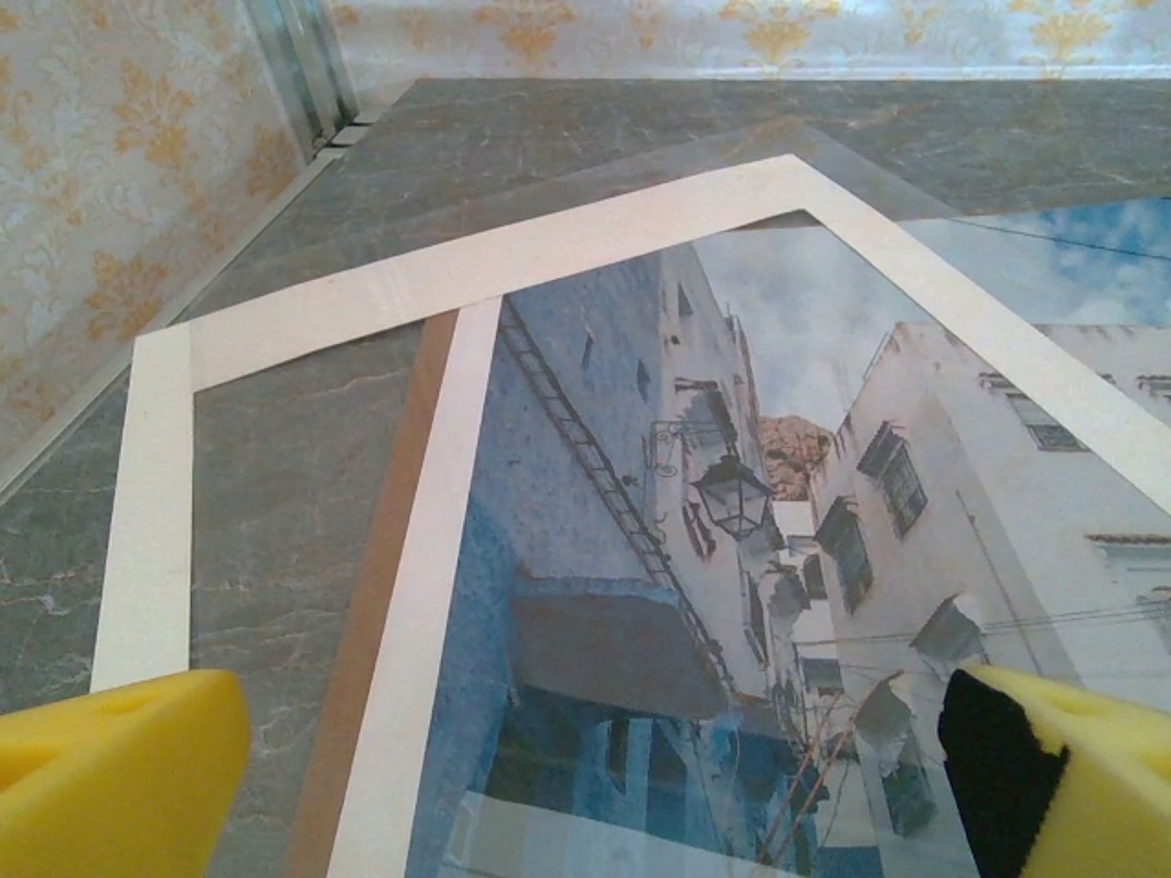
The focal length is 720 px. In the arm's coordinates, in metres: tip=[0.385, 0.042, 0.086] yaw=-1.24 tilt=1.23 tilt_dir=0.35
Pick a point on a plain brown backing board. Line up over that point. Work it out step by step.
Plain brown backing board: at (376, 606)
Spot straight below the gripper: (611, 864)
Error right in the picture ~ -0.062 m
Error up in the picture ~ 0.063 m
Picture right, in the arm's axes = (cos(yaw), sin(yaw)) = (cos(-1.24), sin(-1.24)) = (0.325, -0.946)
Picture up, in the arm's axes = (-sin(yaw), cos(yaw)) = (0.946, 0.325)
Move = error right * picture right + error up * picture up = -0.062 * (0.325, -0.946) + 0.063 * (0.946, 0.325) = (0.039, 0.079) m
Goal = tip + move = (0.385, 0.042) + (0.039, 0.079) = (0.424, 0.121) m
Distance to move = sqrt(0.039**2 + 0.079**2) = 0.088 m
Already lined up (within 0.02 m)? 0.088 >= 0.02, so no
